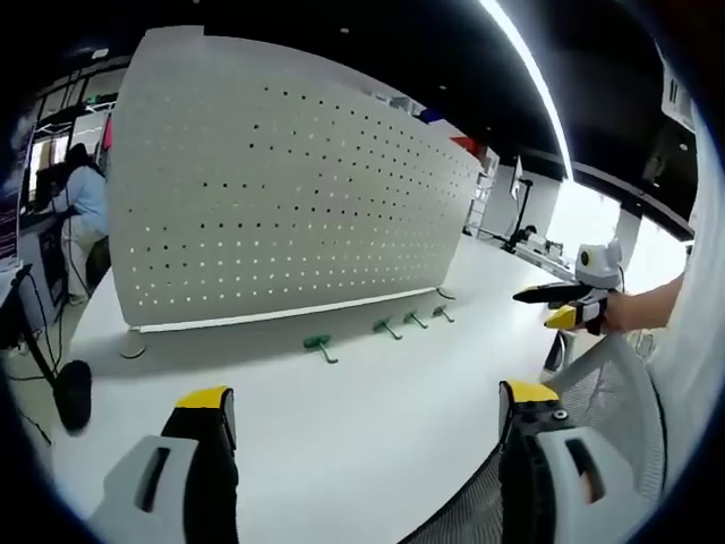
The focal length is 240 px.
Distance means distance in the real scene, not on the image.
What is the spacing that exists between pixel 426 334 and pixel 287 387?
10.62 inches

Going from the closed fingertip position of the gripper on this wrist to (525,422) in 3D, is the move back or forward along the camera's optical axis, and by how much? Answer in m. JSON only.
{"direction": "back", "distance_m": 0.065}

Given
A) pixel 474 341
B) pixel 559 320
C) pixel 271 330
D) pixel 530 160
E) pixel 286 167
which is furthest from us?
pixel 530 160

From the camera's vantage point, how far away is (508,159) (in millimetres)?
4231

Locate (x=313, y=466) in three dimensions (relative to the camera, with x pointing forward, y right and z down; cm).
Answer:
(17.0, -5.0, 17.8)

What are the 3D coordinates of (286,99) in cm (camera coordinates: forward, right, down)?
(22.9, -10.1, -22.4)

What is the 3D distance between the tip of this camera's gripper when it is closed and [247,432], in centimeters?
16.8

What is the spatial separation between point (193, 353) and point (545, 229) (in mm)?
5845

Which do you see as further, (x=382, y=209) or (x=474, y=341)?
(x=474, y=341)

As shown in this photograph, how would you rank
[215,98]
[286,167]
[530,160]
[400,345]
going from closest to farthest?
[215,98]
[286,167]
[400,345]
[530,160]

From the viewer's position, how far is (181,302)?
26.2cm

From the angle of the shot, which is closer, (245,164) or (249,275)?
(245,164)

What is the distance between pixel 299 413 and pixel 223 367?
0.373 feet

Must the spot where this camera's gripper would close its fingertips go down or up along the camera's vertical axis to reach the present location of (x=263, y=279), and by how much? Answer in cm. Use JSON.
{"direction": "up", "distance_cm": 4.7}

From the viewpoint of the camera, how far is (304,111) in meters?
0.252

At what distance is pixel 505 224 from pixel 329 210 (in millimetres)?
5280

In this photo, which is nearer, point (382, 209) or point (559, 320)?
point (559, 320)

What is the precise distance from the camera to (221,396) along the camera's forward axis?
84mm

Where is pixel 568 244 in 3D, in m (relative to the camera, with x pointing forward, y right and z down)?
(3.799, 4.402, -0.712)

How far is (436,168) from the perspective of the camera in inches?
17.26

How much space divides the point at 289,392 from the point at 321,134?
33.3 centimetres

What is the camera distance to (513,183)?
170.4 centimetres

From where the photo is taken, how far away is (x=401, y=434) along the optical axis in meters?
0.224

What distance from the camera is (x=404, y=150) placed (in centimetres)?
37.3

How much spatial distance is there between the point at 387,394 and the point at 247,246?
26.9cm

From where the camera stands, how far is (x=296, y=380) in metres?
0.268

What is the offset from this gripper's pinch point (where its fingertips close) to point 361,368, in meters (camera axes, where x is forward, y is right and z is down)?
(0.191, -0.003, 0.077)
